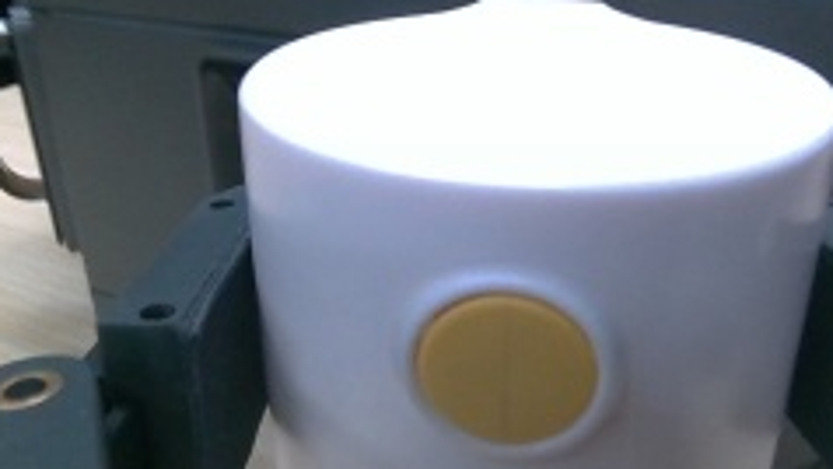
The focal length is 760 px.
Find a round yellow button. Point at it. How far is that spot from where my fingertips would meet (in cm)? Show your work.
Where the fingertips would meet: pixel (506, 229), depth ~ 11.2 cm
Round yellow button: pixel (530, 344), depth ~ 6.0 cm
Ahead = object depth - fingertip depth = 6.0 - 11.2 = -5.2 cm
Right of the fingertips ~ -0.2 cm
Down from the fingertips ~ 0.6 cm
Straight-line distance = sqrt(ahead**2 + right**2 + down**2) = sqrt((-5.2)**2 + (-0.2)**2 + 0.6**2) = 5.2 cm
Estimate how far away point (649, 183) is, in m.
0.06
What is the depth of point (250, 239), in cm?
8.6
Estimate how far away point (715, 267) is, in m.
0.06
